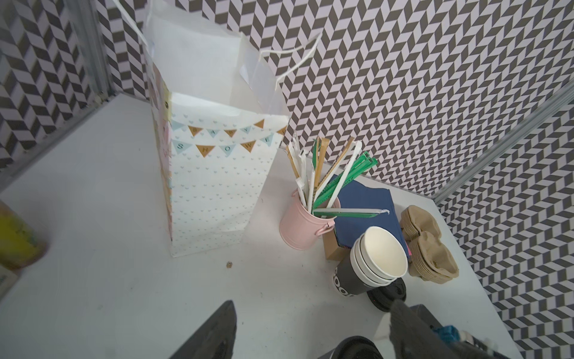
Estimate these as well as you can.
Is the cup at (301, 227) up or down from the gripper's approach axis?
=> down
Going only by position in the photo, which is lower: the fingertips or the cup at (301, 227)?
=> the fingertips
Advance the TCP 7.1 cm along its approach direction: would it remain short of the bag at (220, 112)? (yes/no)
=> yes
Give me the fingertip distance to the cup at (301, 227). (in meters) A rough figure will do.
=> 0.29 m
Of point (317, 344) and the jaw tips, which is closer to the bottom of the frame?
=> point (317, 344)
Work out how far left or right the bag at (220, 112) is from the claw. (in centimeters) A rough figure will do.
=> 8 cm to the left
